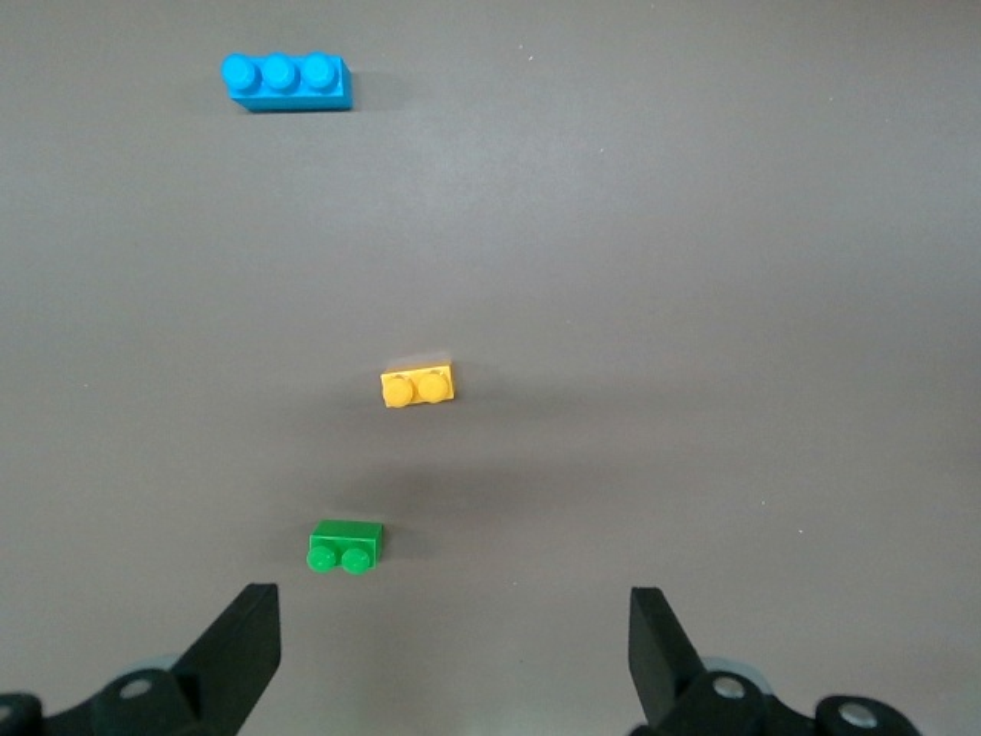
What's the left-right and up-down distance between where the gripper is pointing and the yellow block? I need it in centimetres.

left: 5 cm, up: 2 cm

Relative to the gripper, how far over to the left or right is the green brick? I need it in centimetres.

left: 13 cm

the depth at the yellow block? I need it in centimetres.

53 cm

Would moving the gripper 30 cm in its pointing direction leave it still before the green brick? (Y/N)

Y

